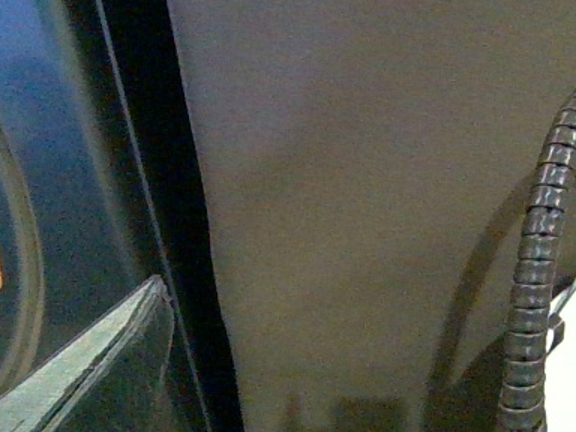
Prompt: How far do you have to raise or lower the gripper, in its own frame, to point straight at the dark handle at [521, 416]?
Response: down: 8.3cm

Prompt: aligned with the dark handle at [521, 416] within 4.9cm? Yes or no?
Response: no

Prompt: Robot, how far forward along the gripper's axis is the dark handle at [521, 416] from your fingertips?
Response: roughly 3.5cm

